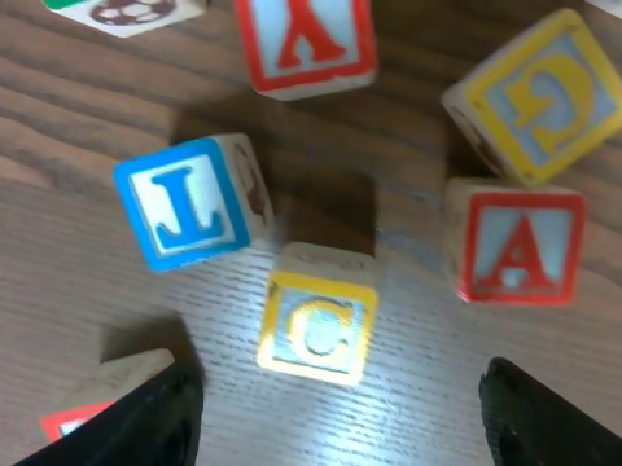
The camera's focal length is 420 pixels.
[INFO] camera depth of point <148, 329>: 15.6 centimetres
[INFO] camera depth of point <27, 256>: 15.4 centimetres
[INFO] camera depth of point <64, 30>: 13.4 centimetres
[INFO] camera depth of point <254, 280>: 14.7 centimetres
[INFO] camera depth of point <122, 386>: 13.7 centimetres
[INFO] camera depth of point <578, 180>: 12.6 centimetres
